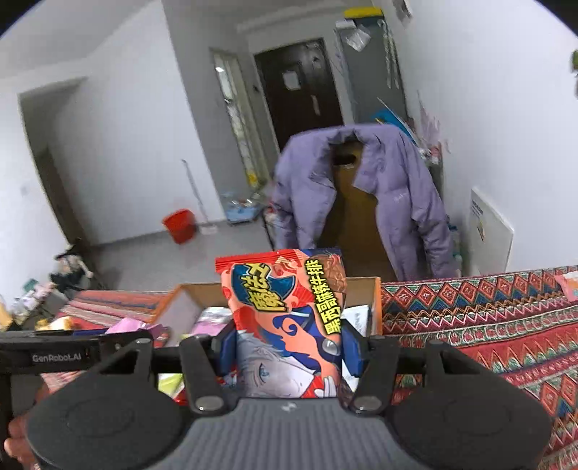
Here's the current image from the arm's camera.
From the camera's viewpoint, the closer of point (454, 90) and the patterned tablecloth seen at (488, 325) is the patterned tablecloth seen at (488, 325).
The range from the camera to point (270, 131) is 4.23 m.
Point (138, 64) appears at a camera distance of 1.88 m.
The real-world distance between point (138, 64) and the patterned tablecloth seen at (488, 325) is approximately 3.25 m.
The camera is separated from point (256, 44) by 3.32 m.
